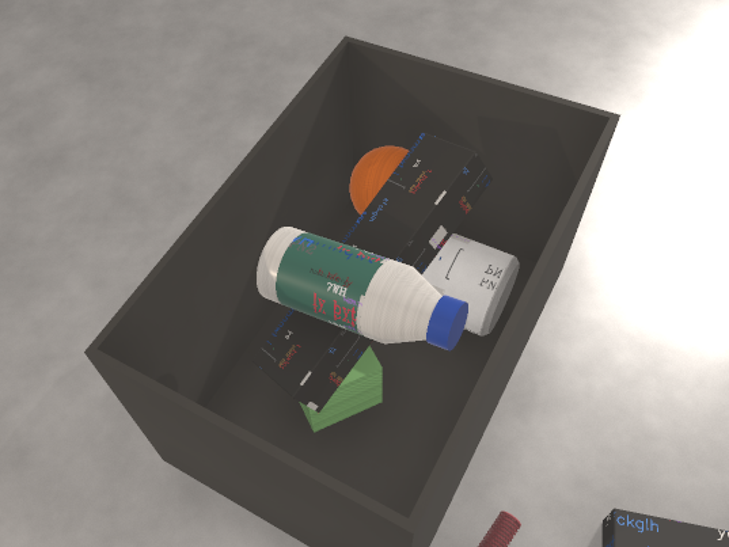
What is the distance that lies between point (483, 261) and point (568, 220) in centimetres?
11.5

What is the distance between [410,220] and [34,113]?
498 millimetres

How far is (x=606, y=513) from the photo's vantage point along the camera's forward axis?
0.488 meters

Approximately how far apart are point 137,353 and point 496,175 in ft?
0.989

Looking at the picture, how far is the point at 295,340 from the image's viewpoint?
0.458m

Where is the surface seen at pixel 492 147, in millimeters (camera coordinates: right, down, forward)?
(93, -93, 530)

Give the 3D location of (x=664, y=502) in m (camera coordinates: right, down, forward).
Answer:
(0.203, 0.157, 0.492)

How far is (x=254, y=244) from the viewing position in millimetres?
503

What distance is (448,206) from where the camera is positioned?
18.26 inches

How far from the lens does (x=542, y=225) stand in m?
0.569

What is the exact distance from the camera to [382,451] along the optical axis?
0.511m

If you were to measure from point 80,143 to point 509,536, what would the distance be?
0.555 m

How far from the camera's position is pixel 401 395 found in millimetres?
536

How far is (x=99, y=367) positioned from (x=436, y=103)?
0.997ft

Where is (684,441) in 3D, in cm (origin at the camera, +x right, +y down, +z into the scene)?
(22.7, 12.0, 51.7)

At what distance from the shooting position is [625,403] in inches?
21.03

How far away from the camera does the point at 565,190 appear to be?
0.529 metres
